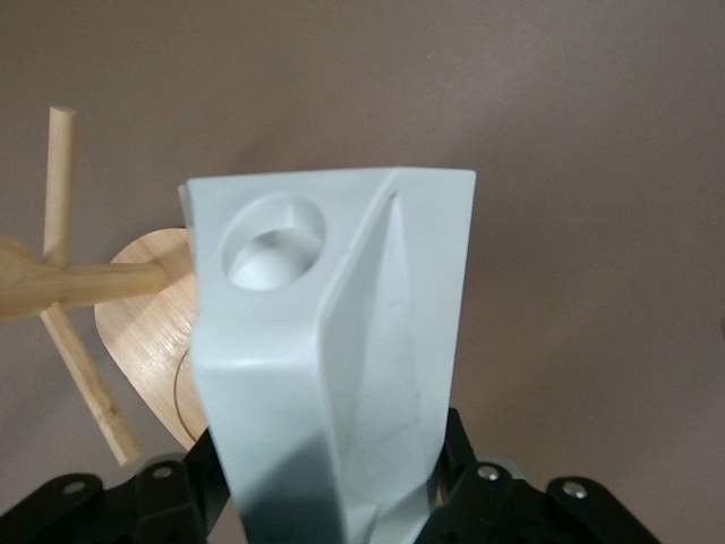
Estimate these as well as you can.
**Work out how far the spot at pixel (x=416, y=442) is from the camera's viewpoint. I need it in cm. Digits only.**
13.1

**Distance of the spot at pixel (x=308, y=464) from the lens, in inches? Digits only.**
3.6

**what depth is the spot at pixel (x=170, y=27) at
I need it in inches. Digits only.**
13.8

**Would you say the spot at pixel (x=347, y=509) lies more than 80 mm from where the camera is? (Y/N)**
Y

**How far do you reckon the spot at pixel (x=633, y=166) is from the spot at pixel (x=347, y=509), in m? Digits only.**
0.397

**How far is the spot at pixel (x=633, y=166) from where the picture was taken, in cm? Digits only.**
38.1

